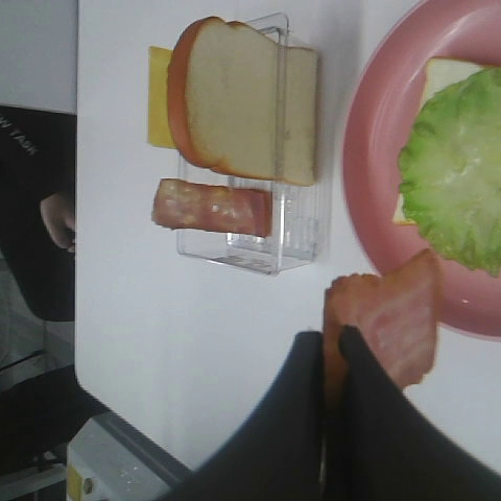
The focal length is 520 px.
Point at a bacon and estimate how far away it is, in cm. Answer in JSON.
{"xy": [224, 209], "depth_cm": 46.4}
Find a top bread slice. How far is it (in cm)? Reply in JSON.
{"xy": [224, 63], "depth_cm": 33.0}
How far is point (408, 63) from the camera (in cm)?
34.1
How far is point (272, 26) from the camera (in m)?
0.372
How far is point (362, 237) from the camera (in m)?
0.349
